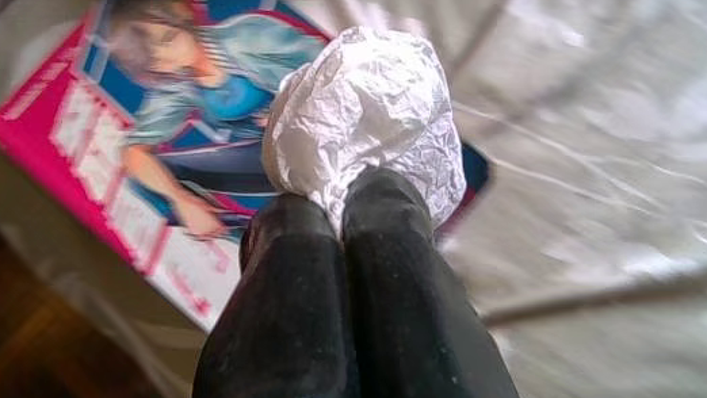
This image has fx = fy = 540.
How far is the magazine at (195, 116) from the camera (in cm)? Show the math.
True size: about 14.2 cm
Edge pixels: (92, 231), (293, 10)
Size in the image = sqrt((293 - 92)^2 + (231 - 10)^2) = 299 px
Depth = focal length * true size / size in the image = 540 * 14.2 / 299 = 25.6 cm
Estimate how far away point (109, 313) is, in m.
0.27
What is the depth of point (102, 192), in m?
0.25
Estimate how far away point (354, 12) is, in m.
0.28
